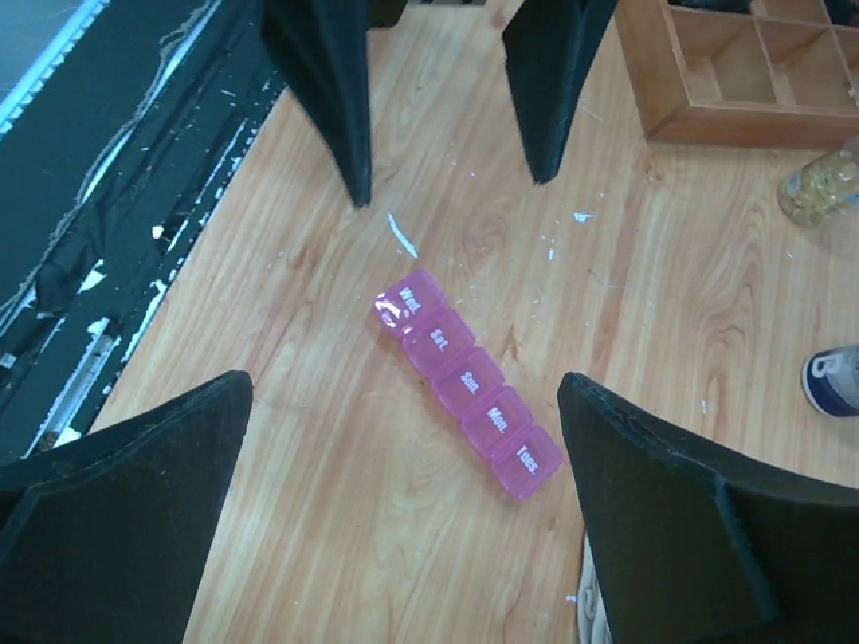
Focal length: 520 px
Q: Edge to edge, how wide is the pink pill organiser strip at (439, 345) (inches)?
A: roughly 1.6 inches
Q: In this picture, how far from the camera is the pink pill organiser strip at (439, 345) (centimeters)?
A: Around 30.2 centimeters.
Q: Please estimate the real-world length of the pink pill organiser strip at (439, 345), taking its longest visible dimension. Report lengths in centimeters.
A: 14.2 centimeters.
